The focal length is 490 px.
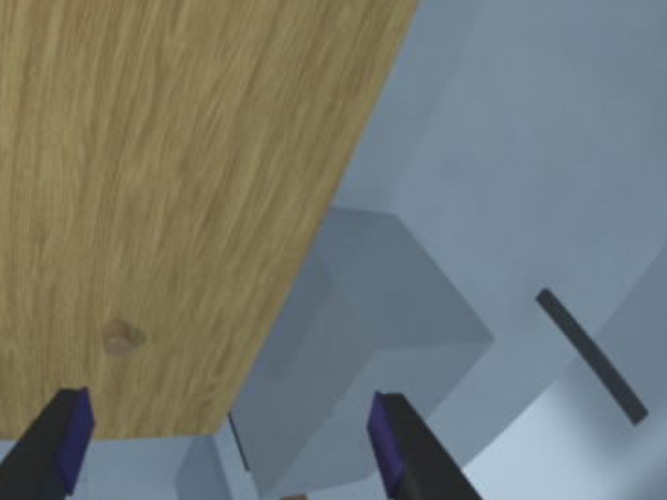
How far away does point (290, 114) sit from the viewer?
0.41 meters

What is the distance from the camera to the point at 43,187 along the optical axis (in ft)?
1.15

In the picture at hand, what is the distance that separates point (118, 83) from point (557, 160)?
205.6 cm

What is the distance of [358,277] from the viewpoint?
130.9 cm

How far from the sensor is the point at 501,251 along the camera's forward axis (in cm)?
224.9

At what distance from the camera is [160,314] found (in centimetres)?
50.0

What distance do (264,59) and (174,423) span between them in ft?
1.73

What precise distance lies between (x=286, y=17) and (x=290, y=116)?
0.09 m

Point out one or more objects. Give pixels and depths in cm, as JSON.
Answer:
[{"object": "cylinder", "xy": [116, 337], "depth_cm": 45.8}]

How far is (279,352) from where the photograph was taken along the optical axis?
145.9 centimetres

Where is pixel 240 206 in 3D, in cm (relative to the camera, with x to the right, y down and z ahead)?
(-8.7, -4.2, 45.5)

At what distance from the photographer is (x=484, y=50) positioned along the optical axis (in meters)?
1.45

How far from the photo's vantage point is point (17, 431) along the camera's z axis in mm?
529

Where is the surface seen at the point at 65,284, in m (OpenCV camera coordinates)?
(-0.258, 0.035, 0.421)
